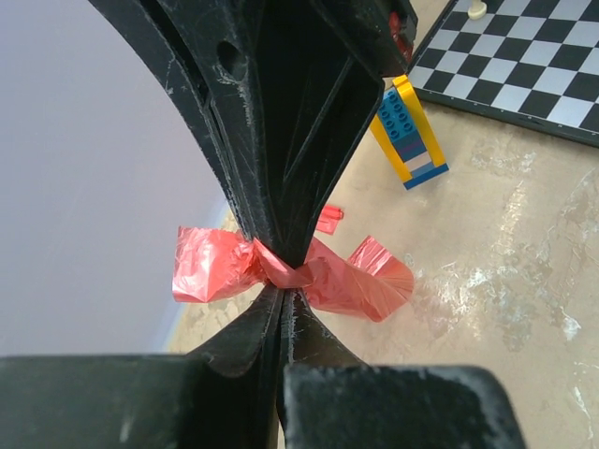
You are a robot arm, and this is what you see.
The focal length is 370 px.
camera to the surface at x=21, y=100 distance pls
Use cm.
46.3 centimetres
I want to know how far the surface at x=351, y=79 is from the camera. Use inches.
5.0 inches
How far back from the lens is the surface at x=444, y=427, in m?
0.031 metres
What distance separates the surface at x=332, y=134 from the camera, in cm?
13.6 centimetres
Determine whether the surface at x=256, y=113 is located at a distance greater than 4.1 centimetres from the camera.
yes
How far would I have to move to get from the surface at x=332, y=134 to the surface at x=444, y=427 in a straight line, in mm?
118 millimetres
